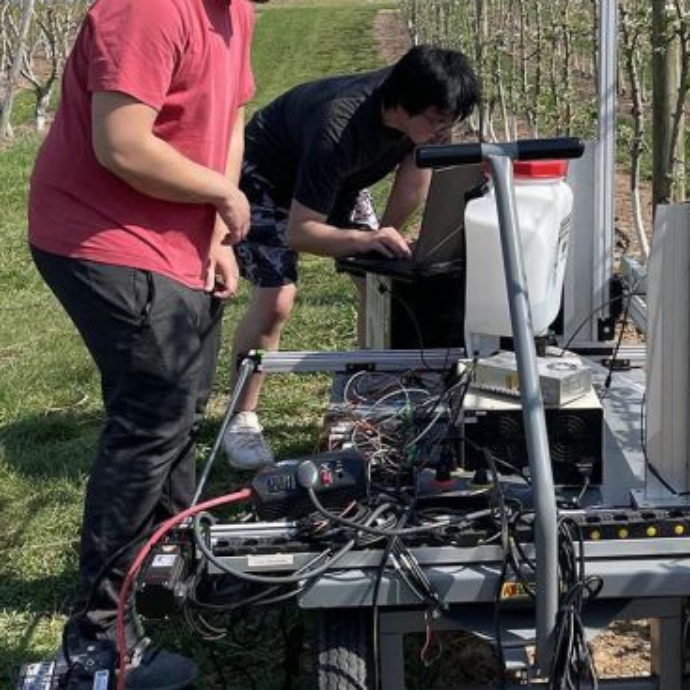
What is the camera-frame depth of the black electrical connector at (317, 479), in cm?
236.1
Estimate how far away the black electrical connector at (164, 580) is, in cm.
218.4
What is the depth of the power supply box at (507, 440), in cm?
261.5
